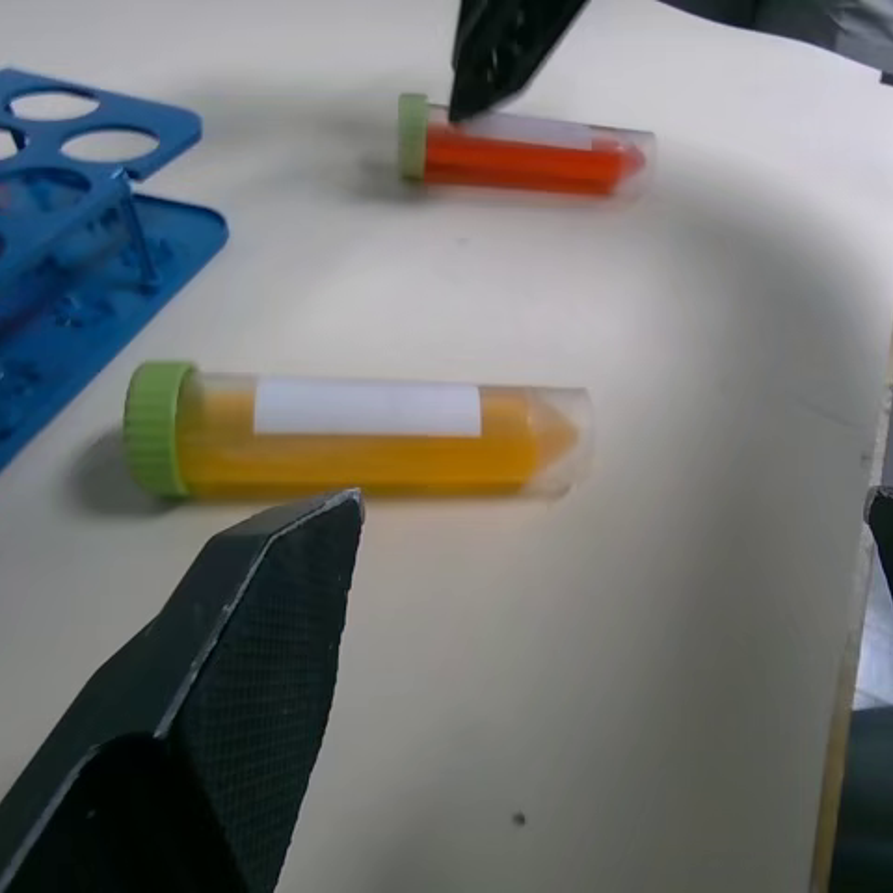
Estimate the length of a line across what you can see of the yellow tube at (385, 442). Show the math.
Real span ~ 12.5 cm
Opposite edges: (124, 426), (589, 456)
Span in pixels = sqrt((589 - 124)**2 + (456 - 426)**2) = 466 px
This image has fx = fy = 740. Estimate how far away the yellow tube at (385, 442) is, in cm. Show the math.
Distance = focal length * real span / span in pixels = 740 * 12.5 / 466 = 19.8 cm
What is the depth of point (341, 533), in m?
0.094
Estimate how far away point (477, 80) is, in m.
0.272
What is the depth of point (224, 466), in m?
0.187
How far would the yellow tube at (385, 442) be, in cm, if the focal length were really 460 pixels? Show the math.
Distance = focal length * real span / span in pixels = 460 * 12.5 / 466 = 12.3 cm
